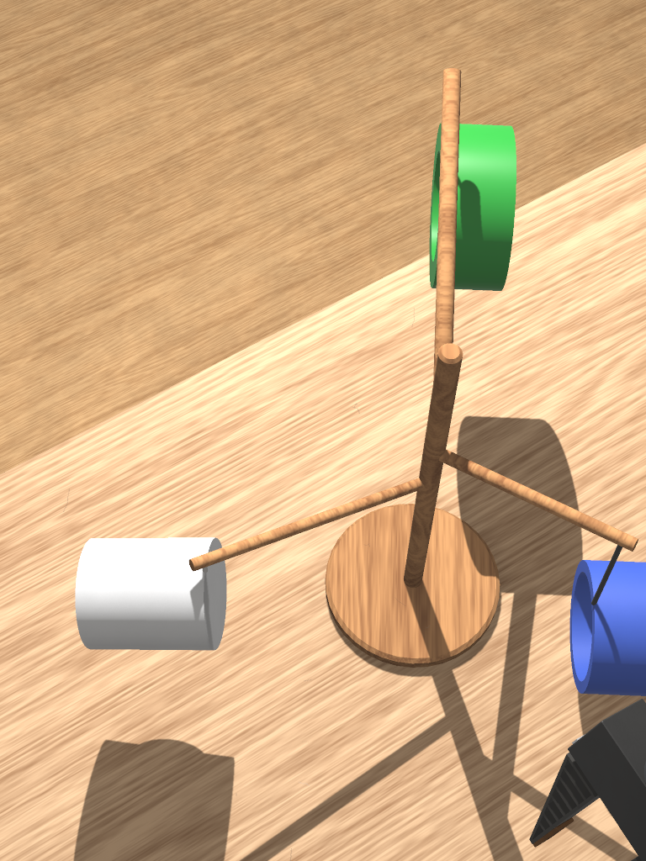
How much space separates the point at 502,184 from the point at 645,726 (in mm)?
360

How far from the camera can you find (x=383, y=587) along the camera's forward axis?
1031 mm

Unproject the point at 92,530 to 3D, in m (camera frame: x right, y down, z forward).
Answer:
(-0.182, 0.079, 1.069)

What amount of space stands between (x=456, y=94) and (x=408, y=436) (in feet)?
1.17

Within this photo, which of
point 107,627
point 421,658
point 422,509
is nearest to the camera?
point 107,627

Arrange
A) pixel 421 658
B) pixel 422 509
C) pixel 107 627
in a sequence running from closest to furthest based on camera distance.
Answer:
1. pixel 107 627
2. pixel 422 509
3. pixel 421 658

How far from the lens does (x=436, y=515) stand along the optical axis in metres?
1.06

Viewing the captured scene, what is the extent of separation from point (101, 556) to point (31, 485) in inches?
10.05

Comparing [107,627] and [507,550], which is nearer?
[107,627]

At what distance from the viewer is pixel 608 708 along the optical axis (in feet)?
3.28

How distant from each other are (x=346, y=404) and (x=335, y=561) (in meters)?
0.15

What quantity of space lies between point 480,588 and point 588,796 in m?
0.30

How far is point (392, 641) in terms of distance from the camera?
1.01 meters

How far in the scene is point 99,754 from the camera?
97.6cm

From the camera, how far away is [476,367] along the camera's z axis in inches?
45.36

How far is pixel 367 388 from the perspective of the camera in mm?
1140

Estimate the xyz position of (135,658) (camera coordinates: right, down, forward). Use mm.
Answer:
(-141, 172, 1014)

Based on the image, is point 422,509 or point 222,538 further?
point 222,538

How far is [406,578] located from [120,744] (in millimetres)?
244

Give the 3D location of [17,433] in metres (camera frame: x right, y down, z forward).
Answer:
(-0.445, 0.004, 1.962)

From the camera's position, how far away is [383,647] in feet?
3.30

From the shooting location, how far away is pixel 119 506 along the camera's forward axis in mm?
1080

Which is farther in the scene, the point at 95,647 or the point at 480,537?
the point at 480,537
